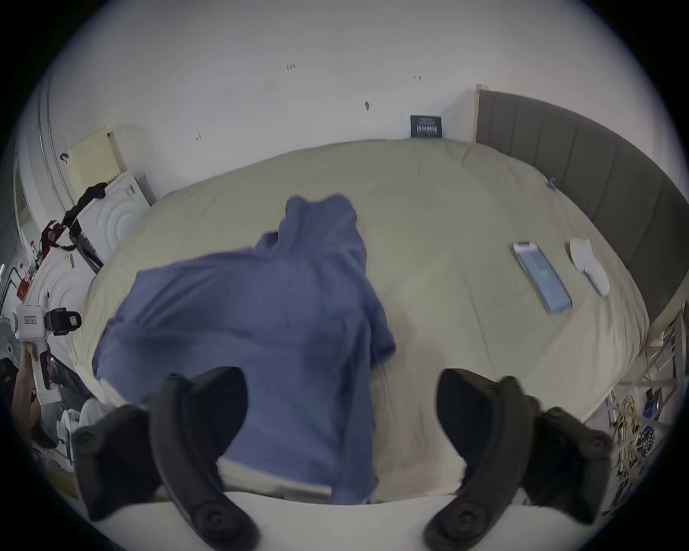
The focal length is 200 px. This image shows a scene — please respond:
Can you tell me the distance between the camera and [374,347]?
0.702 feet

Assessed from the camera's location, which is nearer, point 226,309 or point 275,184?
point 226,309

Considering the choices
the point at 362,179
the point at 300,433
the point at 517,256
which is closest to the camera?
the point at 300,433

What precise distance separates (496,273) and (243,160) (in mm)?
1258

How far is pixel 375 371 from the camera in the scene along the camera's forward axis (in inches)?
8.01

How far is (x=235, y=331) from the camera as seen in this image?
0.255 m

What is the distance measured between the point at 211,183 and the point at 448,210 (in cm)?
103.2

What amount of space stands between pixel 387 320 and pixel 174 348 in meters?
0.329

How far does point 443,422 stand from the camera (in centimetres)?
7.8

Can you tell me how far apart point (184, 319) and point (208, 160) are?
1151 millimetres

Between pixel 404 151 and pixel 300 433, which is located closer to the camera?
pixel 300 433

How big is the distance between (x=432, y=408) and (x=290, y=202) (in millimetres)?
433

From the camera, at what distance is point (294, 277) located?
11.76 inches

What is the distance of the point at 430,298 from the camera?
0.252 meters

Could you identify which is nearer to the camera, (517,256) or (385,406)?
(385,406)

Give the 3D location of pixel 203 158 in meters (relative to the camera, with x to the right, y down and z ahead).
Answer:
(-0.858, -0.716, 0.911)

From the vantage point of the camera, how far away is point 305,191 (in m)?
0.498

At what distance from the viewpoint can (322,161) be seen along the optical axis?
2.178 feet

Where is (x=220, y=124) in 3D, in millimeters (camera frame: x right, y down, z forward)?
(-688, -840, 782)

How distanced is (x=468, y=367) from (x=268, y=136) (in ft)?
4.010

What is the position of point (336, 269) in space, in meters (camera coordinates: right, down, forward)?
(-0.011, -0.010, 0.291)

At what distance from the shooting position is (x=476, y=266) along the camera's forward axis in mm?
273

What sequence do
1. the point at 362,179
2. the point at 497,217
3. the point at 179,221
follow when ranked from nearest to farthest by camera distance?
the point at 497,217, the point at 362,179, the point at 179,221
